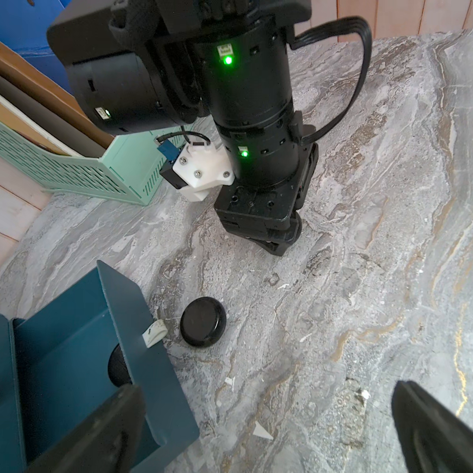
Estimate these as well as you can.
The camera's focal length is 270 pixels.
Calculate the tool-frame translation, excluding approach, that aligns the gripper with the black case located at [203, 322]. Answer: left: 64mm; down: 99mm
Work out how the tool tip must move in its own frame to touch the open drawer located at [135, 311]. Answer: left: 137mm; down: 96mm; forward: 152mm
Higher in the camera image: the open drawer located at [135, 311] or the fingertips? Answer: the open drawer located at [135, 311]
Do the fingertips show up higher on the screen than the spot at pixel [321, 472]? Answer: yes
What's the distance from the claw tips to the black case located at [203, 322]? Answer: 183mm
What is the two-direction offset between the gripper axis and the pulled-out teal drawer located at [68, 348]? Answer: left: 229mm; down: 151mm
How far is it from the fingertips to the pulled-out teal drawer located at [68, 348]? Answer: 316mm
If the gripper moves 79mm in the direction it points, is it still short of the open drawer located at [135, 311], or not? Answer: yes
